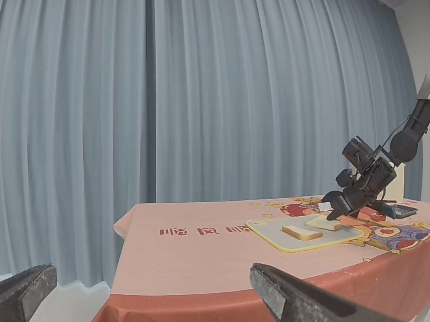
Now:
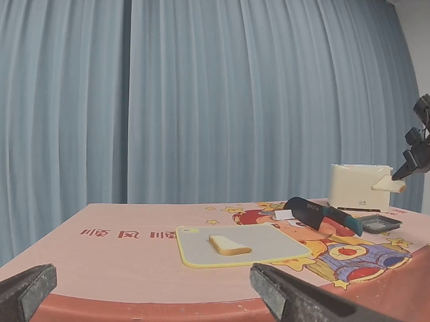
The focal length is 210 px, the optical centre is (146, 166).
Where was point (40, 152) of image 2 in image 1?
[61, 152]
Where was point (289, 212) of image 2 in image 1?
[328, 204]
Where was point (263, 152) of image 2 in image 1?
[281, 151]
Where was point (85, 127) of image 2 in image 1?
[111, 127]
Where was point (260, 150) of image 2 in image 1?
[279, 149]
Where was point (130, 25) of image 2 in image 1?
[153, 25]
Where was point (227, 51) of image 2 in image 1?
[247, 53]
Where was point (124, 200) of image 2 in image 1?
[154, 199]
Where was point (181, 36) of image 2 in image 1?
[203, 38]
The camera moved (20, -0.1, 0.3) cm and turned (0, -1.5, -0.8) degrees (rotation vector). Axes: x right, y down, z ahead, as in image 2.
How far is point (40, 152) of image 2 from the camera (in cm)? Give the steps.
Same point in image 1: (61, 152)
Lens distortion: too large to triangulate
Depth by eye ~ 133.9 cm
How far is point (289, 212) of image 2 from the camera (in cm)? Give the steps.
Same point in image 1: (328, 204)
Lens distortion: too large to triangulate
Depth by eye ~ 54.4 cm
